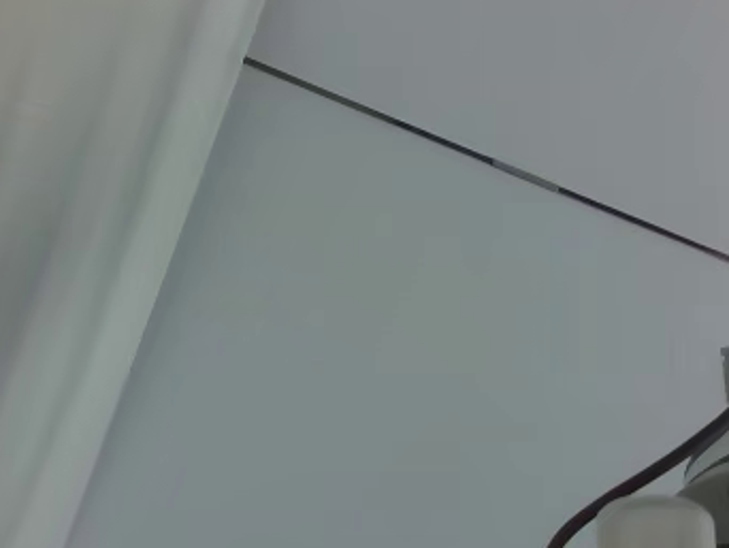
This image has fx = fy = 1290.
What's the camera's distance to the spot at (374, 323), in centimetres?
I'd estimate 82.8 centimetres.
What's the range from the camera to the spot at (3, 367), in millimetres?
Its depth is about 359 millimetres.
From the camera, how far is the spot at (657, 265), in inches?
32.0 inches or so.
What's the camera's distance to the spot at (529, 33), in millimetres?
Maybe 783 millimetres.
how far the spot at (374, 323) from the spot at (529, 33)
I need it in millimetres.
Estimated: 203 millimetres.
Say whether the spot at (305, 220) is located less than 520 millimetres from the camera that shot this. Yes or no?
No.
